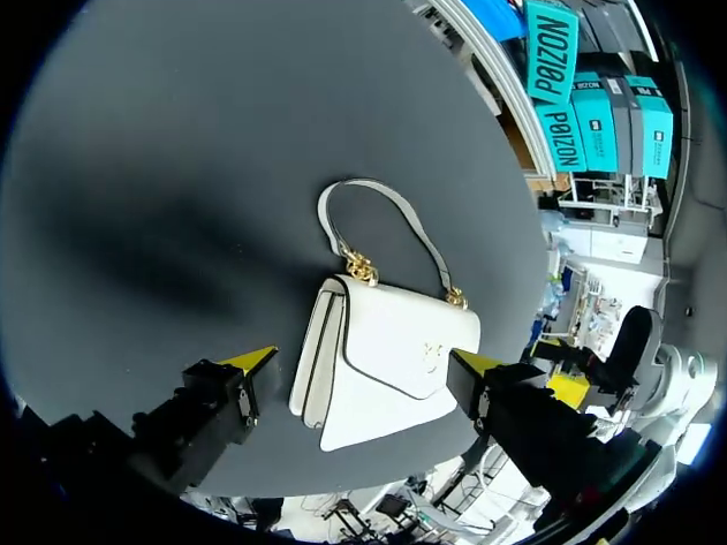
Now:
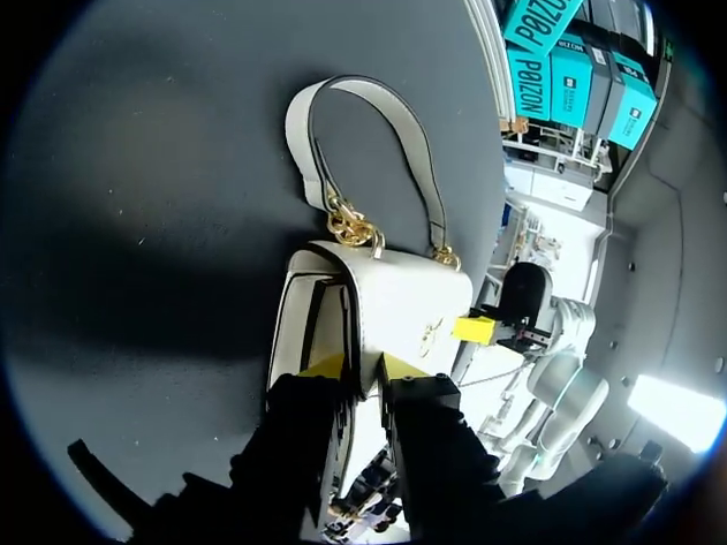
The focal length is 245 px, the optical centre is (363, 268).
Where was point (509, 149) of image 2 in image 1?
[566, 209]
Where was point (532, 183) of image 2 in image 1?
[591, 243]
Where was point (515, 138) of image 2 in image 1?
[570, 197]
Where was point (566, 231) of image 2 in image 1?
[626, 288]
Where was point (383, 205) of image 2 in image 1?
[392, 260]
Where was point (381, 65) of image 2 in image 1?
[386, 160]
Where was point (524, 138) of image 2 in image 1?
[579, 196]
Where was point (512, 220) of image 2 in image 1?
[573, 285]
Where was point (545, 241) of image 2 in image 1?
[606, 302]
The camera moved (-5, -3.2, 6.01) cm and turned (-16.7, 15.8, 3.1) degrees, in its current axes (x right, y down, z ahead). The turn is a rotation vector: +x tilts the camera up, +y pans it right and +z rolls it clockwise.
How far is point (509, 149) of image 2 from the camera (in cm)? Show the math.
In image 1: (566, 209)
Lens distortion: too large to triangulate
Depth by eye ~ 307.2 cm
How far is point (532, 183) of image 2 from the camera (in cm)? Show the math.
In image 1: (591, 243)
Lens distortion: too large to triangulate
Depth by eye ~ 342.0 cm
